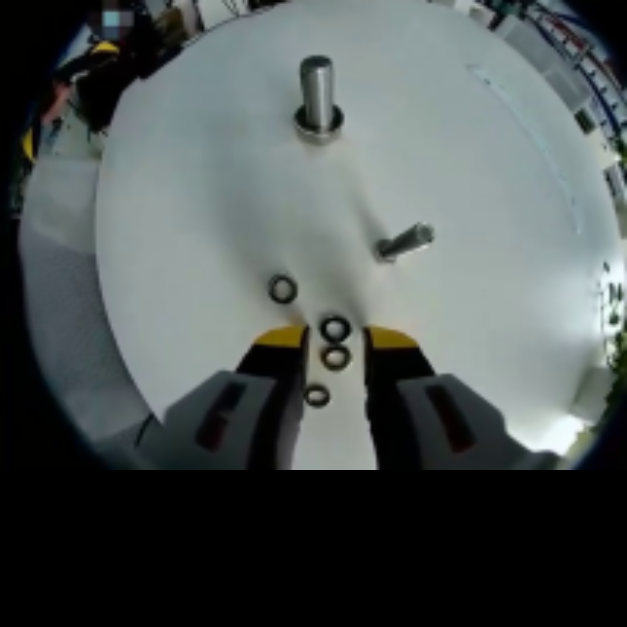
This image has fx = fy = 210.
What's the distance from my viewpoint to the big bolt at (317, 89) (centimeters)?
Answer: approximately 10.2cm
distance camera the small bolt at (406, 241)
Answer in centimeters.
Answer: approximately 8.4cm
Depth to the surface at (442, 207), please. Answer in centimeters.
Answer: approximately 13.7cm
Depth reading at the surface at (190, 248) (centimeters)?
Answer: approximately 14.4cm
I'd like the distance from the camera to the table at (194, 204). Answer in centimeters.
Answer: approximately 15.1cm
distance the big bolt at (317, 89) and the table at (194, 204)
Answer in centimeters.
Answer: approximately 12.6cm
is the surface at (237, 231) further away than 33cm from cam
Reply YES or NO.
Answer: NO
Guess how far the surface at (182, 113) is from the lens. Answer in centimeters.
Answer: approximately 18.0cm
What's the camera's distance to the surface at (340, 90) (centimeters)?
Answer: approximately 16.7cm
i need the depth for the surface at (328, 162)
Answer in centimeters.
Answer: approximately 15.0cm
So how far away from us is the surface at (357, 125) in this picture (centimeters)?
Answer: approximately 15.6cm
